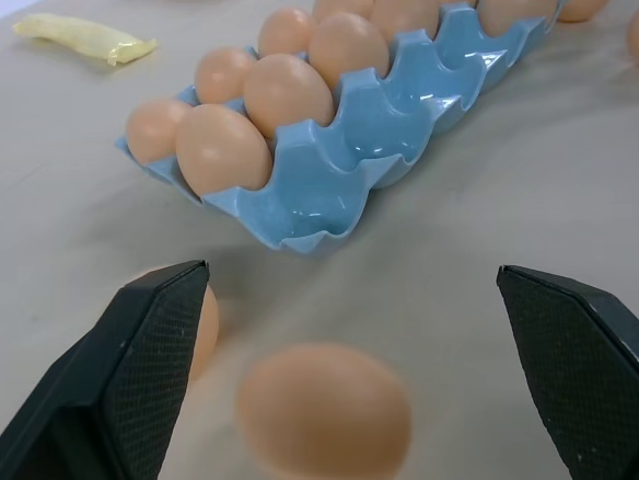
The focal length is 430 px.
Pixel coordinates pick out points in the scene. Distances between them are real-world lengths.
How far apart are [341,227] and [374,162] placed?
31 millimetres

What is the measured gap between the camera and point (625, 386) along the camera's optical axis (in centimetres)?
6.1

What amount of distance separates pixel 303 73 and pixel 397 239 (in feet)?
0.290

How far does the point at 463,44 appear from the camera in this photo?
243 millimetres

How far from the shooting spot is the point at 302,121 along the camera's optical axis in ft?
0.651

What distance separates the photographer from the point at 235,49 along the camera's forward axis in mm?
222

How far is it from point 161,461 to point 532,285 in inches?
3.05

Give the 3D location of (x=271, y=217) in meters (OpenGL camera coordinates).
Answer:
(-0.020, 0.009, -0.183)

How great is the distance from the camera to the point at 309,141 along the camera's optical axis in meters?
0.184

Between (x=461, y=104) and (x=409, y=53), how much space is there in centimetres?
4.6

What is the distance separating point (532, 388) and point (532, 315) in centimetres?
1.5

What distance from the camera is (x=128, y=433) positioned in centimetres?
6.2

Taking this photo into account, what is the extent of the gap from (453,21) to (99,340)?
25.2cm

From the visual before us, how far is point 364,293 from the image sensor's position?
0.164 m

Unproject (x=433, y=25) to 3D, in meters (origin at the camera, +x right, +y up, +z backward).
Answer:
(0.065, 0.122, -0.247)

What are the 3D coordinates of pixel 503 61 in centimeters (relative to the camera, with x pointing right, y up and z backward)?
(9.5, 9.2, -22.3)

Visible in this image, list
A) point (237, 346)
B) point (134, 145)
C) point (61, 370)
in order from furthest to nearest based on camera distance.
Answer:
point (134, 145), point (237, 346), point (61, 370)

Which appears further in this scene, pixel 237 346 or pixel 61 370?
pixel 237 346

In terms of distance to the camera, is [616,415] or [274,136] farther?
[274,136]

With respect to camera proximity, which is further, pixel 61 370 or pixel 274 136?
pixel 274 136

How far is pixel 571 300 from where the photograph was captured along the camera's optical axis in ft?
0.240

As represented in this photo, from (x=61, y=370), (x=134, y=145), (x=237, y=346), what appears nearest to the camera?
(x=61, y=370)

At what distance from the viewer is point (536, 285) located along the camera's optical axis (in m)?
0.085
